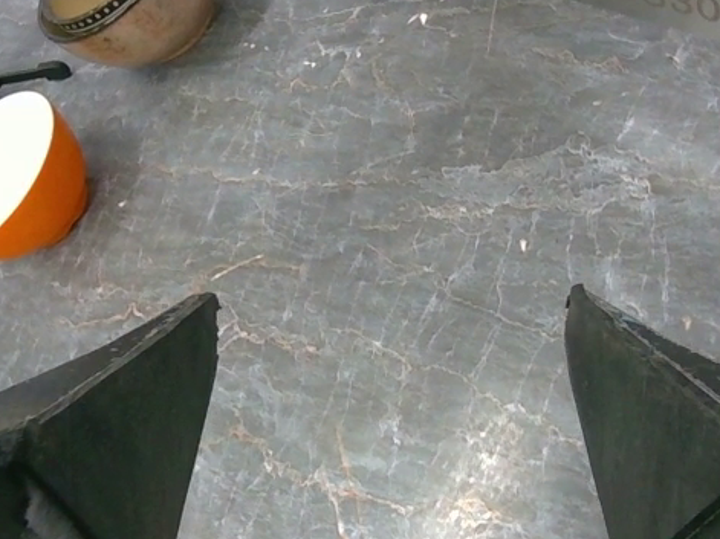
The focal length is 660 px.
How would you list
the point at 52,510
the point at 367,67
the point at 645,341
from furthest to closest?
the point at 367,67 > the point at 645,341 > the point at 52,510

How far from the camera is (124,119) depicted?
0.466m

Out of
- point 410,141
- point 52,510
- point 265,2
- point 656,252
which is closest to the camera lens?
point 52,510

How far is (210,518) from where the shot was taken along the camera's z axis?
0.998 feet

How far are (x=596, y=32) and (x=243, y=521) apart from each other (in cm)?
27.5

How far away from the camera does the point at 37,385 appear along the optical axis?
3.79 inches

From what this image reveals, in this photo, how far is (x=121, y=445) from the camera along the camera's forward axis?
0.099 meters

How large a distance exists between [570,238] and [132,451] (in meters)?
0.210

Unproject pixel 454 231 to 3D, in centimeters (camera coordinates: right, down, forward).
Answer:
(4.3, -1.8, 29.9)

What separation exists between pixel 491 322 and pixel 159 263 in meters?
0.206

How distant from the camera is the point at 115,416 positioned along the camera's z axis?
0.316 feet

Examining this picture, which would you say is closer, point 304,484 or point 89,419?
point 89,419

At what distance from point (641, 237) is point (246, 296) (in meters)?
0.193

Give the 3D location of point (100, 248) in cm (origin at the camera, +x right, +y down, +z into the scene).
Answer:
(-16.2, -1.4, 42.1)

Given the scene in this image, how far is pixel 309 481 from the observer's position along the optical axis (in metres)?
0.287

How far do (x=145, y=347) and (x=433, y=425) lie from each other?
17.9 centimetres

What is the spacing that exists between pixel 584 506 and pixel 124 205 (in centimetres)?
32.4

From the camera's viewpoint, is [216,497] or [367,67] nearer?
[216,497]

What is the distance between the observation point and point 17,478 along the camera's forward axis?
7.3cm

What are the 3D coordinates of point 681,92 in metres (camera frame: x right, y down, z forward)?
(0.137, -0.076, 0.270)

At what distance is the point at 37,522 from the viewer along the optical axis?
3.03 inches

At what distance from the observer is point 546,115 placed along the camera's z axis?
29.9 cm
